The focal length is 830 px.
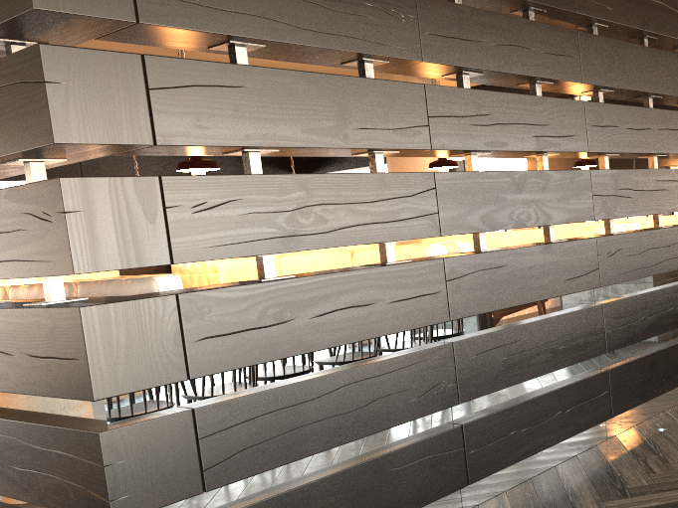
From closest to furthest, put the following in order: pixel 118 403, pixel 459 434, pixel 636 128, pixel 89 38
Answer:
pixel 118 403, pixel 89 38, pixel 459 434, pixel 636 128

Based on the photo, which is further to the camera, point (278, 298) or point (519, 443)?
point (519, 443)

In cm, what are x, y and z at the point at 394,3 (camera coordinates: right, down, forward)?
(23, -106, 370)

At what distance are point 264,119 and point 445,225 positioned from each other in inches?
37.4

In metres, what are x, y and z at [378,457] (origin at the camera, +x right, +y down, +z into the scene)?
(0.16, 0.84, 3.51)

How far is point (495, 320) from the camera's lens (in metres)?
4.07

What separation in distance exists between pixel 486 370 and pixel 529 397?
0.39m

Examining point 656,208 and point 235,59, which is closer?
point 235,59

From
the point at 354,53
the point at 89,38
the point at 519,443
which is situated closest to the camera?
the point at 89,38

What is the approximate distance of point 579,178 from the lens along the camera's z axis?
14.7ft

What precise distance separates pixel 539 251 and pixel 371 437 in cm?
133

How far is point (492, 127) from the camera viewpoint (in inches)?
159

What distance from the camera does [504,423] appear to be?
13.1ft

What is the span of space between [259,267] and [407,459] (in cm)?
101

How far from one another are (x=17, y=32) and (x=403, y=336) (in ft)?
5.59

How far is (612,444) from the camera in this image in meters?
4.50

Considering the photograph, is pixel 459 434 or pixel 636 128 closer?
pixel 459 434

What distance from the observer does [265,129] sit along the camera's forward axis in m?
3.28

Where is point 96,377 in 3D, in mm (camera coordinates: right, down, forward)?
(-691, 379, 2884)

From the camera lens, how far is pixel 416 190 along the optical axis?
3717 millimetres

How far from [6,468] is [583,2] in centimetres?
346

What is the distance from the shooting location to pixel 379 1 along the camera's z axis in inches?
144

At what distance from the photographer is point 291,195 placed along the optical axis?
3333 mm
